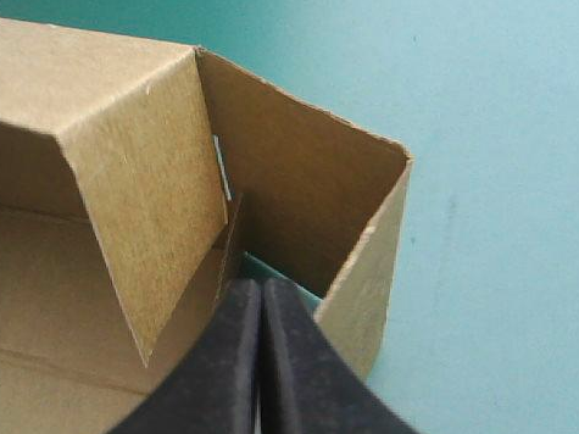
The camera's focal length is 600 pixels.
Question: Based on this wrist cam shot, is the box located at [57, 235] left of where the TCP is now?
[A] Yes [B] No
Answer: [A]

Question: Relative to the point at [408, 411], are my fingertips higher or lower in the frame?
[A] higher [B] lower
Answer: [A]

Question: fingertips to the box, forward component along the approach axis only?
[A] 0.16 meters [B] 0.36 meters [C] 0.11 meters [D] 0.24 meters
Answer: [D]

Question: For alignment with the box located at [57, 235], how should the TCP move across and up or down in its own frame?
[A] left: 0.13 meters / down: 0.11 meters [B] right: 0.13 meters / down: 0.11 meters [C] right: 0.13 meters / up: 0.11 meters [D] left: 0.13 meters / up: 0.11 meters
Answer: [A]

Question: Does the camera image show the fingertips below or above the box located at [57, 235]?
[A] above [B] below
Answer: [B]

